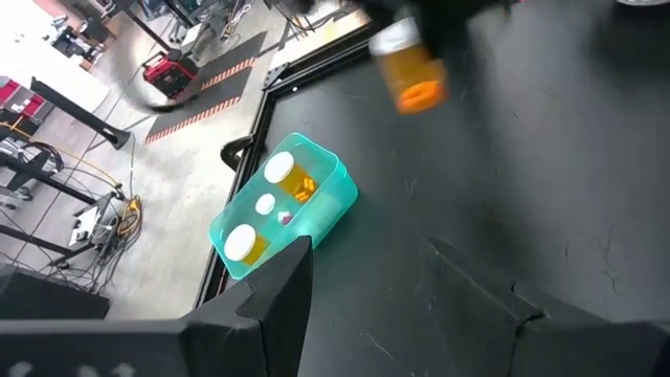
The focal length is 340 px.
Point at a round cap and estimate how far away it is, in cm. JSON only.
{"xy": [266, 202], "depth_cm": 42.9}
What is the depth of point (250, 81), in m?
2.816
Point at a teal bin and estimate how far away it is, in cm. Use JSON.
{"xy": [317, 214], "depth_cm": 39.9}
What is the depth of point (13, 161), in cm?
263.5
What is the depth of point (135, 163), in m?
3.304
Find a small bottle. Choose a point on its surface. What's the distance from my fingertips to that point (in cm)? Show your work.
Where the fingertips would meet: pixel (369, 250), depth ≈ 11.0 cm
Small bottle: pixel (245, 245), depth ≈ 40.0 cm
Forward = object depth - fingertip depth = 40.0 - 11.0 = 29.0 cm
Right of the fingertips ≈ -11.9 cm
Down from the fingertips ≈ 4.5 cm
Straight-line distance = √(forward² + right² + down²) = √(29.0² + (-11.9)² + 4.5²) = 31.7 cm
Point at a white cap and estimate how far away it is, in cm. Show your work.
Position in the image: (280, 163)
Edge pixels: (266, 179), (290, 155)
Apparent size = √((290 - 266)² + (179 - 155)²) = 34 px
Actual size ≈ 4.4 cm
Distance from the camera = focal length · actual size / apparent size = 340 · 4.4 / 34 = 44.0 cm
